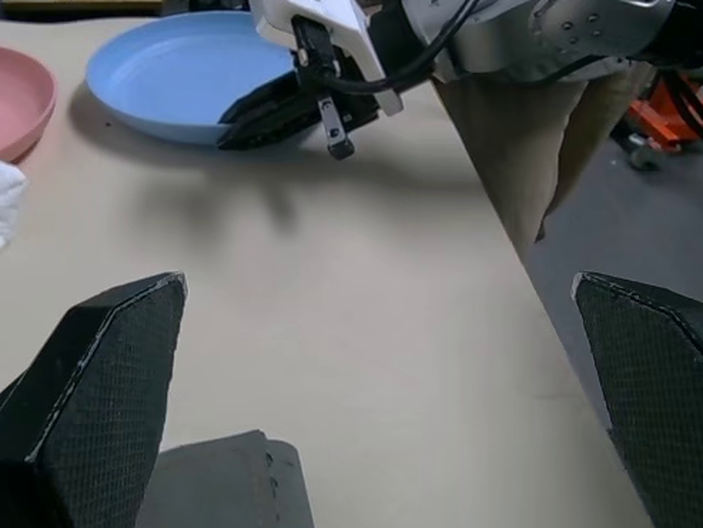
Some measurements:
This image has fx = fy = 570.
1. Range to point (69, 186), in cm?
Around 32.8 centimeters
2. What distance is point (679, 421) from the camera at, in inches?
Around 2.9 inches
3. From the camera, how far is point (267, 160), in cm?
Around 36.0 centimeters
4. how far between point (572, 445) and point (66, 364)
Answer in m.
Around 0.216 meters
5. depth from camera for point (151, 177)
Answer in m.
Around 0.339 meters
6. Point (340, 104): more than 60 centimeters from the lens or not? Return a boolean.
False
